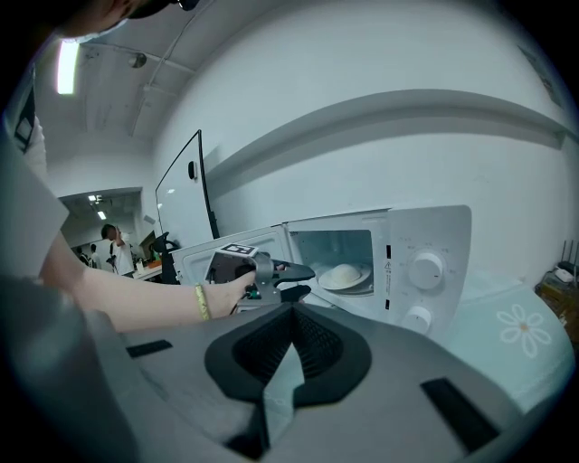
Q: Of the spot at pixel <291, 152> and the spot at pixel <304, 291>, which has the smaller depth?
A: the spot at pixel <304, 291>
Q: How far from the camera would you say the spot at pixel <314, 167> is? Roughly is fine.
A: 0.73 metres
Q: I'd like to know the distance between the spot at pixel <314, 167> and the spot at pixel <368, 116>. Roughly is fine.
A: 0.42 metres
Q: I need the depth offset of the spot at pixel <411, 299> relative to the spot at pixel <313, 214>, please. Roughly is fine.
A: -0.66 metres
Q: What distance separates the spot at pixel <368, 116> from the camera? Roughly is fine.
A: 0.54 metres
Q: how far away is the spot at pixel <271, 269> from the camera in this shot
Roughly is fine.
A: 0.20 metres
